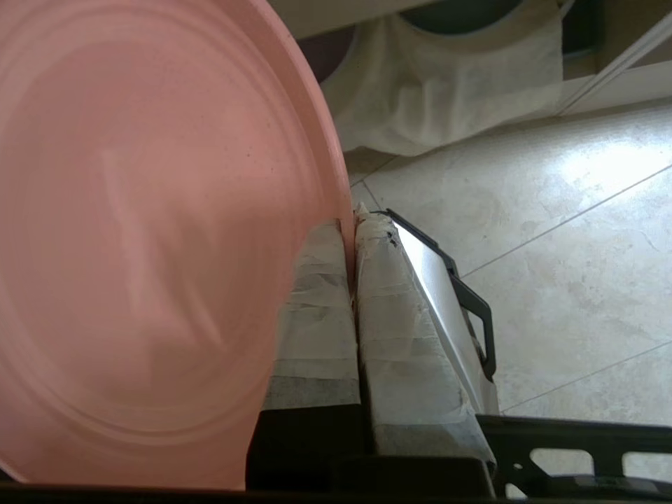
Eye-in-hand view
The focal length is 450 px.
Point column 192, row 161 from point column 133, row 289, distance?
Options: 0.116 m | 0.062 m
0.062 m
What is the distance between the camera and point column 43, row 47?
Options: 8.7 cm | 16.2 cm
16.2 cm
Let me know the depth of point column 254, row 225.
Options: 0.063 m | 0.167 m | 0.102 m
0.167 m
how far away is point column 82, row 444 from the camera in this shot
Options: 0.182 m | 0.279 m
0.182 m
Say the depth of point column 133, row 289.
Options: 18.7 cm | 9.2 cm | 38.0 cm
18.7 cm
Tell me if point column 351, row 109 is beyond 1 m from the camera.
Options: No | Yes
No
